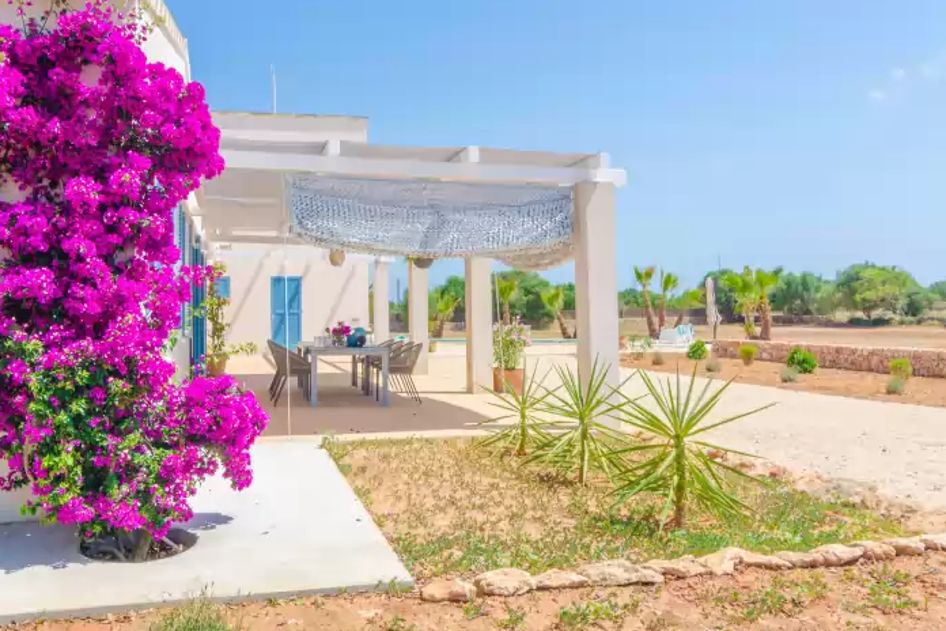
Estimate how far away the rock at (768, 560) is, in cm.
362.7
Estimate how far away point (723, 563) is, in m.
3.598
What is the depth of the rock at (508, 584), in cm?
327.3
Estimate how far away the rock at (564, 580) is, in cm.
333.6
